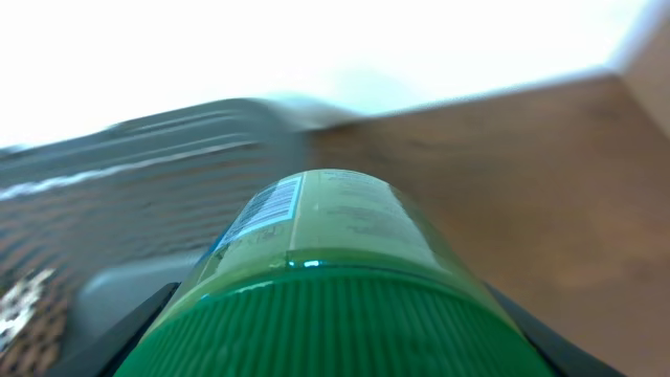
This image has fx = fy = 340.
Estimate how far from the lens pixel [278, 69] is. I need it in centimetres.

It's about 51.5 centimetres away.

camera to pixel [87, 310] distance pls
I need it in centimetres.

The camera is 48.1 centimetres from pixel [87, 310].

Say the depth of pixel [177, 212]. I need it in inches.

Around 18.7 inches.

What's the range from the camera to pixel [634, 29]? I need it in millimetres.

That's 545 millimetres.

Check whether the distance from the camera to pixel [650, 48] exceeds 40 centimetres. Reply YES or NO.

YES.

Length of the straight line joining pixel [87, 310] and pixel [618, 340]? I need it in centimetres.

I get 70.3 centimetres.

